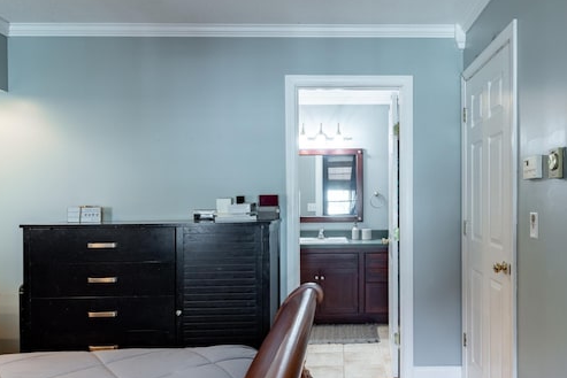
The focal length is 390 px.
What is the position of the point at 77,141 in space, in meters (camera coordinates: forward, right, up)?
(2.72, -1.47, 0.33)

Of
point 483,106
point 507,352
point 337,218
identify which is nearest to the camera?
point 507,352

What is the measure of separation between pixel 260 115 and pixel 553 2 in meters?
1.71

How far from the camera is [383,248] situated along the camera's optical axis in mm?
3921

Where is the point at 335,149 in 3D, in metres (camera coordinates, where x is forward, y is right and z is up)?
(4.46, 0.59, 0.44)

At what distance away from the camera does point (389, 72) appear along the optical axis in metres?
2.81

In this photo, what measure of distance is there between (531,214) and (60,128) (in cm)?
292

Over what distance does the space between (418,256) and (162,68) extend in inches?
88.6

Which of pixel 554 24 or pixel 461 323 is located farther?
pixel 461 323

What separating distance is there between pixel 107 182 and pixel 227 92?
1.06m

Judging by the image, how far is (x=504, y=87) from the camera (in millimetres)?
2090

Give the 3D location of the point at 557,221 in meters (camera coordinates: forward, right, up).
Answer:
(1.61, 1.11, -0.13)

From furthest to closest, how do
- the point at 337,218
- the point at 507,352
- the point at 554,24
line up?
the point at 337,218 > the point at 507,352 > the point at 554,24

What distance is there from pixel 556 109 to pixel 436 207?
48.2 inches

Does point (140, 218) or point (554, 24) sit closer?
point (554, 24)

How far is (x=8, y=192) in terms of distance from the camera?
268cm

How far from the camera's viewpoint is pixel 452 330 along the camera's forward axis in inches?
108

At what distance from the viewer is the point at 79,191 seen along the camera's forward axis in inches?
106

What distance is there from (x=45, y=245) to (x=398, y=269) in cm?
232

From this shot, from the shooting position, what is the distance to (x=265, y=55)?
2.79m

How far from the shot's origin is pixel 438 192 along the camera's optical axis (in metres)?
2.77

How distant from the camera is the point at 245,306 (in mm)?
2238
